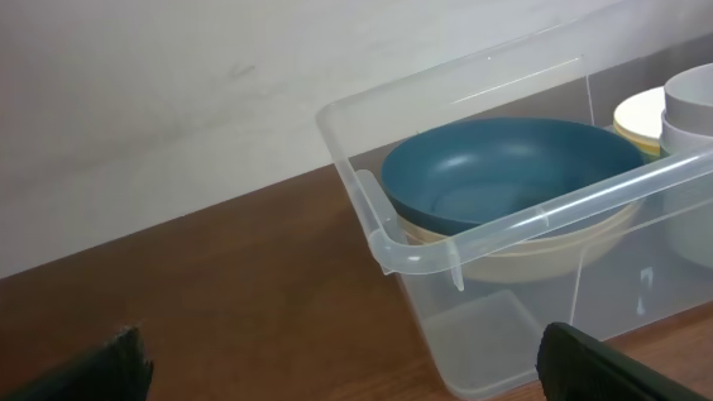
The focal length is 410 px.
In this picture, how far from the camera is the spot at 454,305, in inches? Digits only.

8.3

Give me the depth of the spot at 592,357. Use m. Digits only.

0.077

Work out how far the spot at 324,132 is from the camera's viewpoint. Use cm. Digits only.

36.5

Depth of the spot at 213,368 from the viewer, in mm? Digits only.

339

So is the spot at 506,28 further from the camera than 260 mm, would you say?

yes

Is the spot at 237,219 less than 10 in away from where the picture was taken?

no

